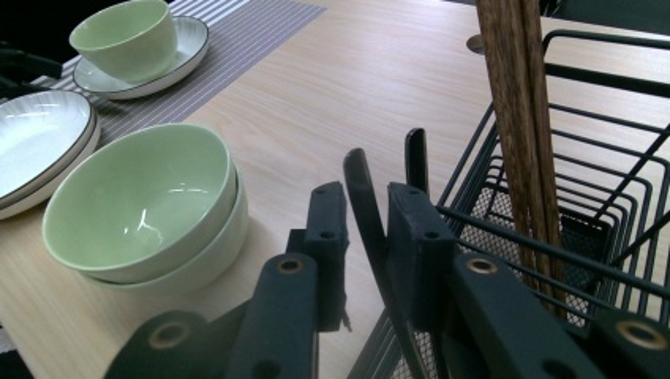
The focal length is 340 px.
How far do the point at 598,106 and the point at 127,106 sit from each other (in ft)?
1.719

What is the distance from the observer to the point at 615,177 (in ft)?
0.896

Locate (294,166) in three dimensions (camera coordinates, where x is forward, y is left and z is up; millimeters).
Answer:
(329, 38, 21)

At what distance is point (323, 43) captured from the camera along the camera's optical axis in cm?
45.9

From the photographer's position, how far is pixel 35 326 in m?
0.264

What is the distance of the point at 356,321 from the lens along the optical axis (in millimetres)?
234

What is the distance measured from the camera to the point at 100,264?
0.231 metres

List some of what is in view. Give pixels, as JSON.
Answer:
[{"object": "dark utensil handle", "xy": [364, 207]}]

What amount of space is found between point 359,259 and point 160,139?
7.03 inches

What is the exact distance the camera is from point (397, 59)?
0.414m

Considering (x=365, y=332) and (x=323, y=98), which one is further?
(x=323, y=98)

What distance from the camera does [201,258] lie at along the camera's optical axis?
209 mm

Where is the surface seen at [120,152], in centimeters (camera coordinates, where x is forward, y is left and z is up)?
(25.7, 16.0, 2.7)

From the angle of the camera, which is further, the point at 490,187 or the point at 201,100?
the point at 201,100

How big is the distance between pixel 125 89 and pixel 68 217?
0.901 ft

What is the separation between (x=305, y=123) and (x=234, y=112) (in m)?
0.090

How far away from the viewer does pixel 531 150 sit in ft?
0.523

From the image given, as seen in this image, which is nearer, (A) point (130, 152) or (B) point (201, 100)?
(A) point (130, 152)
